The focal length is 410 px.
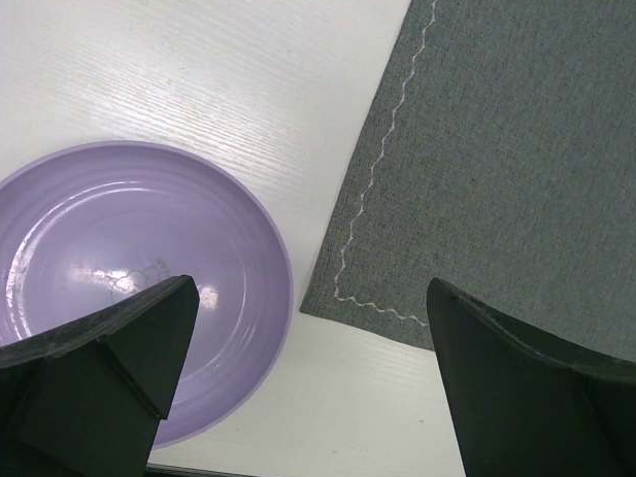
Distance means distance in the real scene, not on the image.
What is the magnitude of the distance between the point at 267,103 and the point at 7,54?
15.3 centimetres

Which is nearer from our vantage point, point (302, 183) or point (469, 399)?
point (469, 399)

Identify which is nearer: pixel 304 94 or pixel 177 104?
pixel 177 104

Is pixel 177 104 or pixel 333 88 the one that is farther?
pixel 333 88

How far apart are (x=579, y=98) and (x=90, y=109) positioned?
40.2 centimetres

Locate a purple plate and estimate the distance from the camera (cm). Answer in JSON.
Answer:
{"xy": [123, 275], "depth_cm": 26.8}

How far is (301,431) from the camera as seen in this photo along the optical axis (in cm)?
32.4

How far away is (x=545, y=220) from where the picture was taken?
37.0 cm

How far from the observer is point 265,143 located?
0.285 m

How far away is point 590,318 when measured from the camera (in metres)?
0.404

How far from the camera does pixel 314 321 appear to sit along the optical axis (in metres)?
0.315

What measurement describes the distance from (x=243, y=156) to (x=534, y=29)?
0.895ft

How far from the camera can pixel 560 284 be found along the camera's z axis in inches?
15.20

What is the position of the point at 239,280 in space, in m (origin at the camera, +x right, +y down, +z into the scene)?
(-0.056, 0.030, 0.290)

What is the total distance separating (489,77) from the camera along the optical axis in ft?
1.090

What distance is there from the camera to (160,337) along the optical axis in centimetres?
11.8

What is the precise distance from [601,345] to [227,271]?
39.4 centimetres

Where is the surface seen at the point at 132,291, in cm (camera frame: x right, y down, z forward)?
(-12.4, 3.5, 27.1)
